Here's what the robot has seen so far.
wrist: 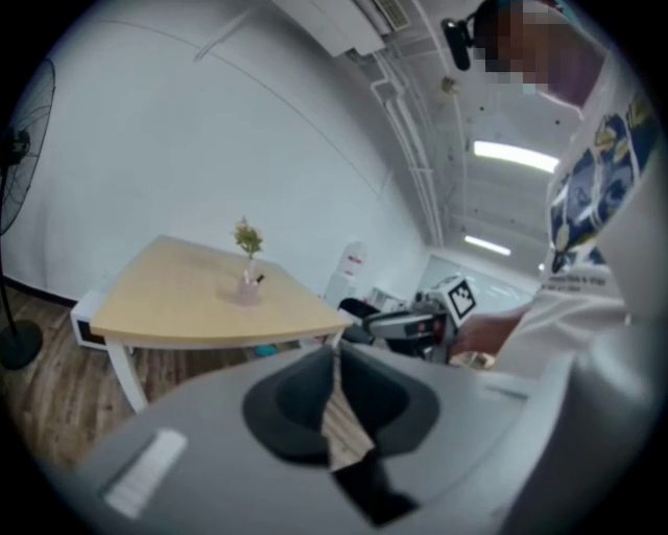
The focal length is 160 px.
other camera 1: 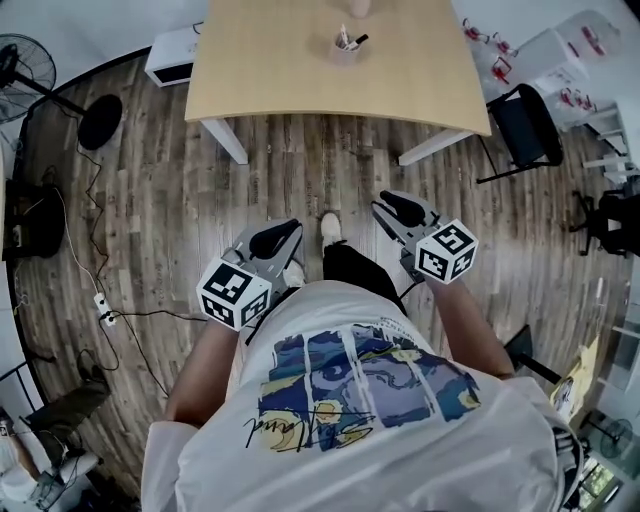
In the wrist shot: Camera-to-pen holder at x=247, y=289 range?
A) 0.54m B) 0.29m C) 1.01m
A)
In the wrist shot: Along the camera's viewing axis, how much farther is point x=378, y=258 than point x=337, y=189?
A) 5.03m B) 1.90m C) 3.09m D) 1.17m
D)
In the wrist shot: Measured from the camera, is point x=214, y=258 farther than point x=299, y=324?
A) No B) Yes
B)
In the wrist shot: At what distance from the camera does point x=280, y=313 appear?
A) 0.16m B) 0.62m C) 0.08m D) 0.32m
B)
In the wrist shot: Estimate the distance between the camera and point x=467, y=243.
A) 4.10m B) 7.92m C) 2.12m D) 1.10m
A)
